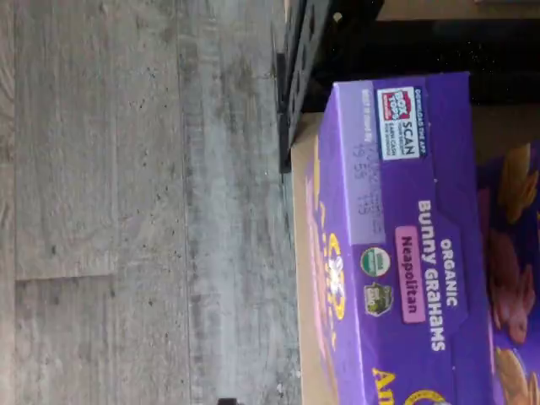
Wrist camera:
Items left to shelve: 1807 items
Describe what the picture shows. A purple box of organic Neapolitan Bunny Grahams sits on a shelf with a dark metal upright, beside a grey wood-look floor.
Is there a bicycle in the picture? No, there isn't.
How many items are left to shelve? There are 1807 items left to shelve.
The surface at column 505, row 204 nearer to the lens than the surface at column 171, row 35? yes
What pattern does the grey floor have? The floor has a wood-plank pattern.
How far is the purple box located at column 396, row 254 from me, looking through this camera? 17.0 centimeters
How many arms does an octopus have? An octopus has eight arms.
